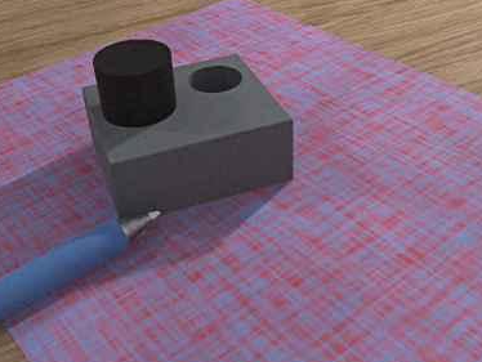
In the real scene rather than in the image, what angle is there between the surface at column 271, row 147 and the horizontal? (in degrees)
90

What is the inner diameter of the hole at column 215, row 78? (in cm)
3

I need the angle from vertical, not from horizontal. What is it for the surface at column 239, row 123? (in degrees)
90

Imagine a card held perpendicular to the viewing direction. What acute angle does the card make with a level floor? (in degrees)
52

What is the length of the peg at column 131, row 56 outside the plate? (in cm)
3

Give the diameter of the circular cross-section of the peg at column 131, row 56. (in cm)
4

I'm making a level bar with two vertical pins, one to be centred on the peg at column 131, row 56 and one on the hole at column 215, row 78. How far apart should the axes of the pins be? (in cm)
5

